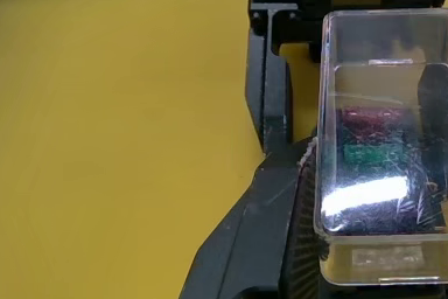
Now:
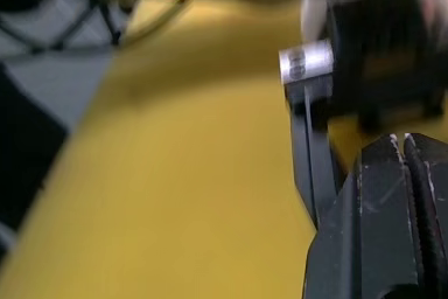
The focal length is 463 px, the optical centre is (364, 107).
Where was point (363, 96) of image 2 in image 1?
hidden
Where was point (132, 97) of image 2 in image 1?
out of view
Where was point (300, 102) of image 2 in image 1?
[268, 19]
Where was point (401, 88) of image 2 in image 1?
hidden
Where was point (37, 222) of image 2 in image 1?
out of view
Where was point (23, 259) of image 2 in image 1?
out of view
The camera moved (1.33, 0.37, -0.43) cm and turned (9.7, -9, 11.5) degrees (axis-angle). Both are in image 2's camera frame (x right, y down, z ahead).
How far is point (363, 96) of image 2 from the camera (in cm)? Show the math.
In image 1: hidden, so can't triangulate
Depth by eye ≈ 18.0 cm
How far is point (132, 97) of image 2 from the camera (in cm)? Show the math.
In image 1: out of view, so can't triangulate
Depth by eye ≈ 26.2 cm
